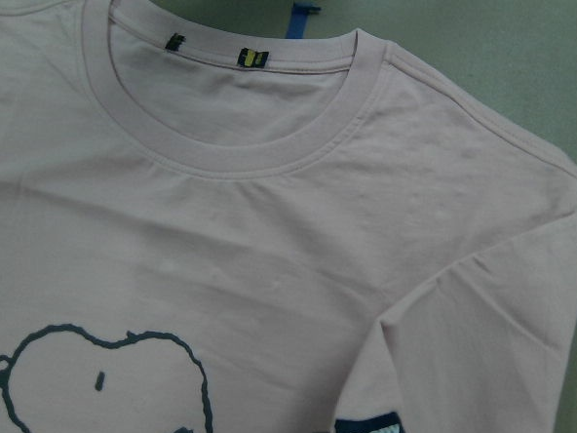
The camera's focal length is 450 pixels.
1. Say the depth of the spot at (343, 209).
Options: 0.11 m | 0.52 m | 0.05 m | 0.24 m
0.24 m
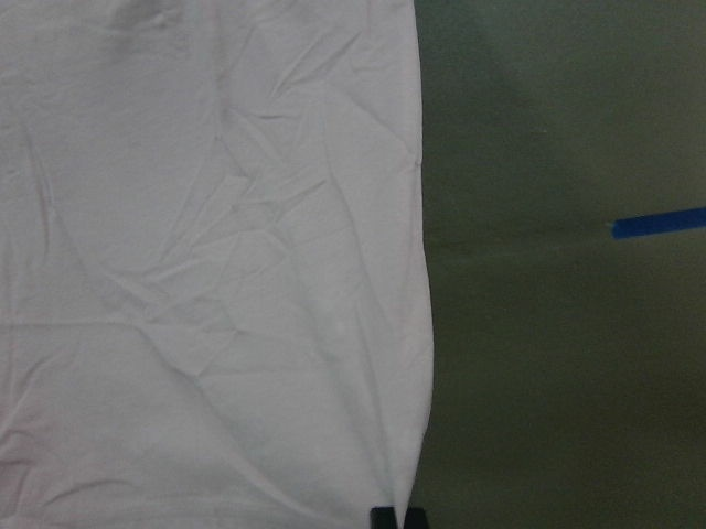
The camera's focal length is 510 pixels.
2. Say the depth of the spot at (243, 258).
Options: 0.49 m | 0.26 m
0.26 m
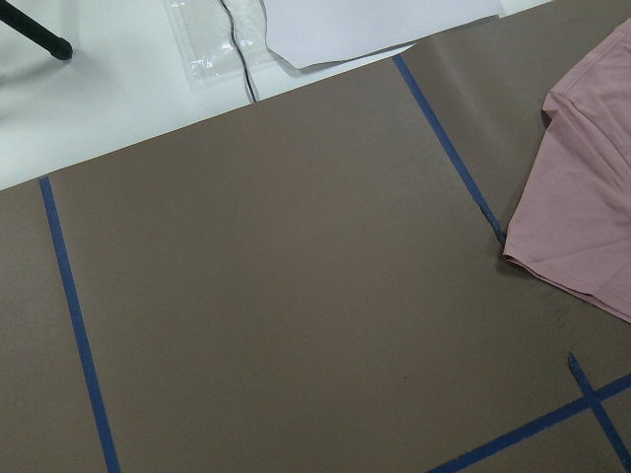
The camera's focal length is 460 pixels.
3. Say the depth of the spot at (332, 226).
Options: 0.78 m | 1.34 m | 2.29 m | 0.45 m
0.45 m
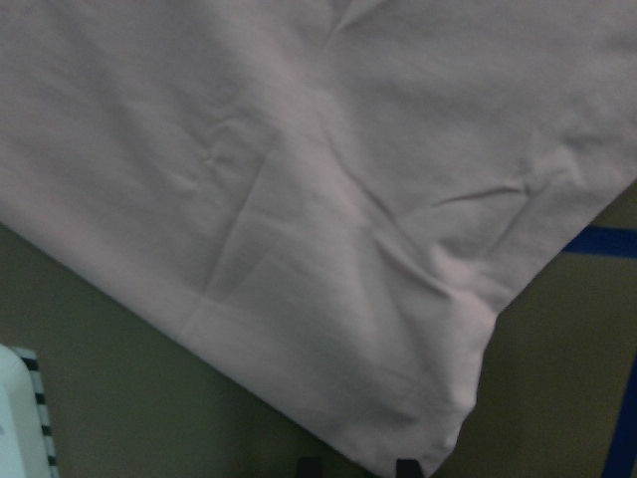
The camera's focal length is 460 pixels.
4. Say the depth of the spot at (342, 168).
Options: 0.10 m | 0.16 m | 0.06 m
0.16 m
